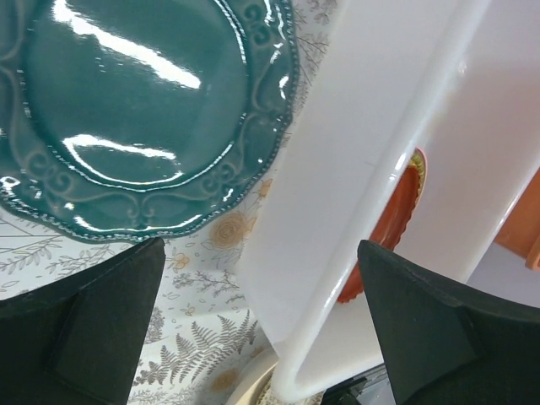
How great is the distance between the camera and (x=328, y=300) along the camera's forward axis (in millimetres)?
224

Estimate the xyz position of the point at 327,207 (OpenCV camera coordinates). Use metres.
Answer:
(0.047, 0.001, 0.241)

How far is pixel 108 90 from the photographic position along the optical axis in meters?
0.187

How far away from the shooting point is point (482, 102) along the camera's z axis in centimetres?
41.9

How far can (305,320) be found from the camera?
228mm

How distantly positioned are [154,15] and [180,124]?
0.064 meters

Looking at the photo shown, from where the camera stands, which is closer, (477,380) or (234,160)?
(477,380)

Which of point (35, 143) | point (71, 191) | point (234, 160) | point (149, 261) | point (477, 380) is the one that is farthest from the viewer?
point (234, 160)

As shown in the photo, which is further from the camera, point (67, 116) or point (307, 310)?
point (307, 310)

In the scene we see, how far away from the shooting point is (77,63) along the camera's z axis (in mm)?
172

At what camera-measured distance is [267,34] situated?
21.8cm

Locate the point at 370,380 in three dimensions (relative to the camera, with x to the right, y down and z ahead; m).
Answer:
(0.277, 0.452, 0.846)

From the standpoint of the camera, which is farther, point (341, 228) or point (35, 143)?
point (341, 228)

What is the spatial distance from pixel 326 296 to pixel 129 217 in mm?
143

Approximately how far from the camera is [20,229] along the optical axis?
209 millimetres

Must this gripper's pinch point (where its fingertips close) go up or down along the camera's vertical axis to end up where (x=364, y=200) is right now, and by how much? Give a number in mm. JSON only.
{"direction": "up", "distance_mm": 21}

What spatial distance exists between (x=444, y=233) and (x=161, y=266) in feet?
1.360

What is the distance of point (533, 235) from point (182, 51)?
18.28 inches

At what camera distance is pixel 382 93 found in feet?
0.713

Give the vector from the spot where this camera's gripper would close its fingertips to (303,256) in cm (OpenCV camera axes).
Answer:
(3.2, 2.1, 10.6)

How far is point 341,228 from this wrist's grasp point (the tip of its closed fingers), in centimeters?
9.2

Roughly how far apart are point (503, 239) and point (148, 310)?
49.8cm

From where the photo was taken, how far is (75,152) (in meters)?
0.191

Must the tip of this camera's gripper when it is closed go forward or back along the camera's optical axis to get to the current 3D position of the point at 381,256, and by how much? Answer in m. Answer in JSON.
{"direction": "back", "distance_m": 0.028}

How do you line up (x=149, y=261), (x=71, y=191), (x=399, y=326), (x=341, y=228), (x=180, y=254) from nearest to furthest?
(x=399, y=326) → (x=149, y=261) → (x=71, y=191) → (x=341, y=228) → (x=180, y=254)

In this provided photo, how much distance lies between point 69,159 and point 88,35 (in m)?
0.068

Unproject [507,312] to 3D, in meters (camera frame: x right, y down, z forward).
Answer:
(0.051, 0.022, 0.069)
